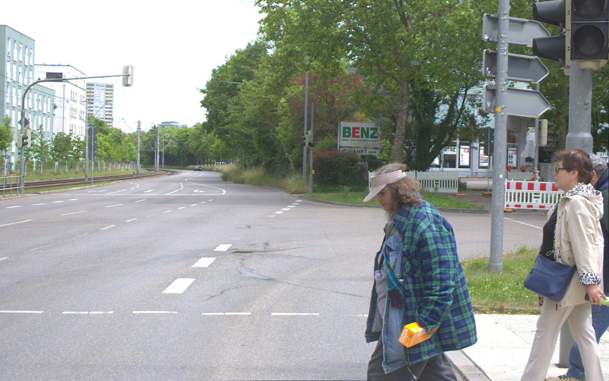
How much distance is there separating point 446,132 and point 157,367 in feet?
150

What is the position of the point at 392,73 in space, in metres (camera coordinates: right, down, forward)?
(4.14, -5.15, 50.04)

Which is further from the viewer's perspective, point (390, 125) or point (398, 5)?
point (390, 125)

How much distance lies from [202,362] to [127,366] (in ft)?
2.00

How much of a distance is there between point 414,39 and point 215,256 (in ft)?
98.7

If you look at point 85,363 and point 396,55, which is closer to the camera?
point 85,363

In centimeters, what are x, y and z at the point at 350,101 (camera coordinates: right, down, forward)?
(263, -458, 5899)

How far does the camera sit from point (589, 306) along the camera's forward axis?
646 centimetres

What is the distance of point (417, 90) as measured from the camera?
46786mm

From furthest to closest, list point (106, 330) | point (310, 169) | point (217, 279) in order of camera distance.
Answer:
point (310, 169) > point (217, 279) > point (106, 330)

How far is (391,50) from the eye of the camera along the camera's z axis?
2018 inches

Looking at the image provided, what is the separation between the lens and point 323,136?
5877cm

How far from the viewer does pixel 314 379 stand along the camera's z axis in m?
7.91

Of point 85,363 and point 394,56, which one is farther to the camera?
point 394,56

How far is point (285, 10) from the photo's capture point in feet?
142

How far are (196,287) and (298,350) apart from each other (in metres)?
4.39

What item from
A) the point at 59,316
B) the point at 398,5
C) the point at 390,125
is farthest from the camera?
the point at 390,125

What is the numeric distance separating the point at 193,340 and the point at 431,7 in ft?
112

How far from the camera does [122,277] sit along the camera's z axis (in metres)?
14.4

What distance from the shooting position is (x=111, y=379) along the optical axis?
7.80 meters

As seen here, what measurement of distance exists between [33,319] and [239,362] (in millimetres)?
3039

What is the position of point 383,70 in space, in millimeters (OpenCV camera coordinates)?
(3560, -5131, 48140)

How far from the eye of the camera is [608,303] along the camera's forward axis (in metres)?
6.34
